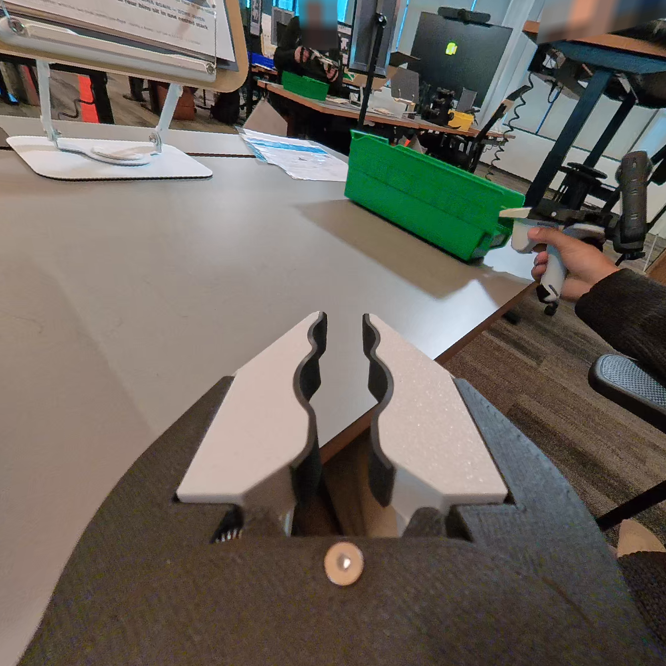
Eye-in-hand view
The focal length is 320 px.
**How far off is the spot at pixel (x=339, y=359) from whoever took this picture in cm?**
27

**How far off is the spot at pixel (x=650, y=613) from the spot at pixel (x=171, y=233) in cm?**
51

**How far does the camera sit from the spot at pixel (x=131, y=162) in cm?**
50

**Give me the range from the camera to the spot at pixel (x=269, y=162). (in cm)**
68

